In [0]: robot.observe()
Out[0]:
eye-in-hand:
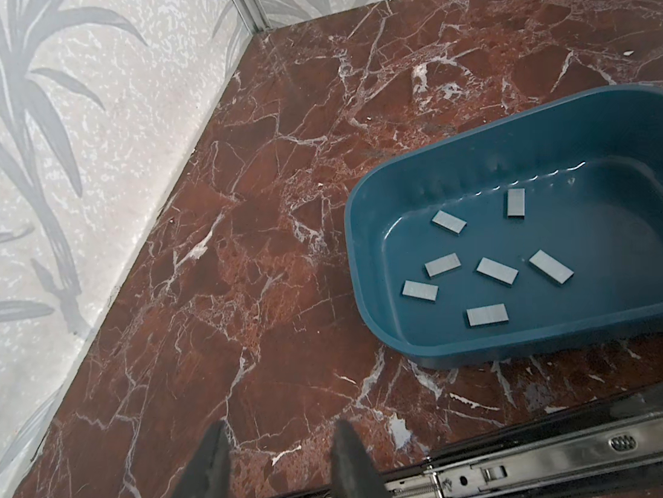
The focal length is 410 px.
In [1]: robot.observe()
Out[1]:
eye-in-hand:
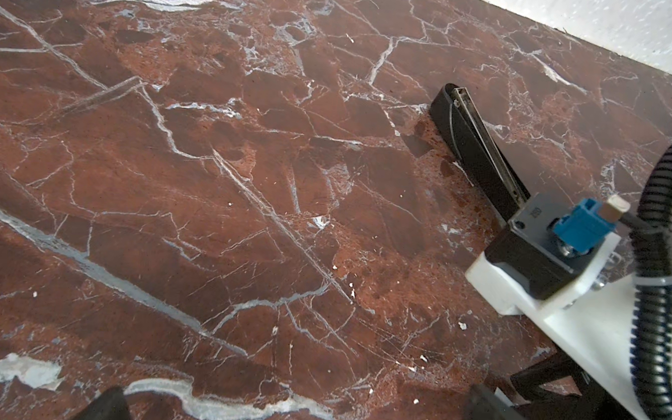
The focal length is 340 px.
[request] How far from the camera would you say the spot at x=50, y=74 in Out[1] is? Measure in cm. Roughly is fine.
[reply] 22 centimetres from the camera.
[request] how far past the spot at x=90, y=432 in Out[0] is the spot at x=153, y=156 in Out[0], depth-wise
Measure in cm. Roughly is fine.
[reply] It's 18 centimetres deeper.
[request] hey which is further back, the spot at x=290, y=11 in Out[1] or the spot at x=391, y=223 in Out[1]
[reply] The spot at x=290, y=11 in Out[1] is the farther one.
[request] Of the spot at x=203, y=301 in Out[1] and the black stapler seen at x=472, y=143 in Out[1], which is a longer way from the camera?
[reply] That's the black stapler seen at x=472, y=143 in Out[1].
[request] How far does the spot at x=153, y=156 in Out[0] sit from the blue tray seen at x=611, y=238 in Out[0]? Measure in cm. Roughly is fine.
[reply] Straight line: 55 centimetres.
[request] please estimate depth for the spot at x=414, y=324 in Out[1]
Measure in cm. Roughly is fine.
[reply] 24 centimetres, roughly.
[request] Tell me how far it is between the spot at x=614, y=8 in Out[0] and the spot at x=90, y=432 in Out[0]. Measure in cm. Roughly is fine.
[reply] 69 centimetres or so.
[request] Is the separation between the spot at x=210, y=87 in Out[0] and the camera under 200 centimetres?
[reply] Yes
